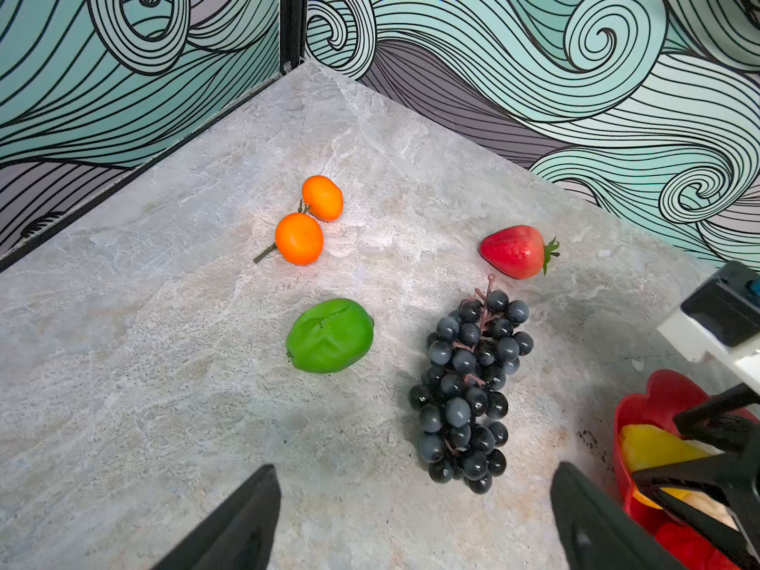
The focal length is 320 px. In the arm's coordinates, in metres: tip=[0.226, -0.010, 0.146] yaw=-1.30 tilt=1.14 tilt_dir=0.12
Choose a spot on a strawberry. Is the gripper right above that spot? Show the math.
Strawberry: at (515, 250)
Going straight down, the gripper lands at: (342, 514)
Gap right in the image ≈ 0.155 m
Gap up in the image ≈ 0.233 m
Image right, in the arm's axes = (cos(yaw), sin(yaw)) = (cos(-1.30), sin(-1.30)) = (0.267, -0.964)
Image up, in the arm's axes = (-sin(yaw), cos(yaw)) = (0.964, 0.267)
Move = gap right · image right + gap up · image up = 0.155 · (0.267, -0.964) + 0.233 · (0.964, 0.267) = (0.266, -0.087) m
New position = tip + move = (0.226, -0.010) + (0.266, -0.087) = (0.492, -0.097) m
Distance to move = √(0.266² + (-0.087)²) = 0.280 m
Lined up (within 0.02 m)? 0.280 ≥ 0.02, so no
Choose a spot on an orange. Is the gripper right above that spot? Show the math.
Orange: at (322, 194)
Going straight down, the gripper lands at: (342, 514)
Gap right in the image ≈ -0.058 m
Gap up in the image ≈ 0.241 m
Image right, in the arm's axes = (cos(yaw), sin(yaw)) = (cos(-1.30), sin(-1.30)) = (0.267, -0.964)
Image up, in the arm's axes = (-sin(yaw), cos(yaw)) = (0.964, 0.267)
Move = gap right · image right + gap up · image up = -0.058 · (0.267, -0.964) + 0.241 · (0.964, 0.267) = (0.217, 0.120) m
New position = tip + move = (0.226, -0.010) + (0.217, 0.120) = (0.443, 0.110) m
Distance to move = √(0.217² + 0.120²) = 0.248 m
Lined up (within 0.02 m)? 0.248 ≥ 0.02, so no
